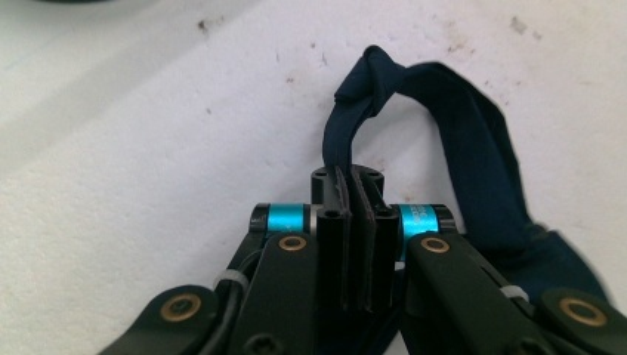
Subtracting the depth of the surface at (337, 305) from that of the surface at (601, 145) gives five centimetres.
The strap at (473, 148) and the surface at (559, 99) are seven centimetres apart.
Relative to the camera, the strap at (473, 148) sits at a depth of eleven centimetres.
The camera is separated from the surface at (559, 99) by fourteen centimetres.
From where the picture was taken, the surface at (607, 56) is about fourteen centimetres away.
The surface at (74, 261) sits twelve centimetres from the camera.
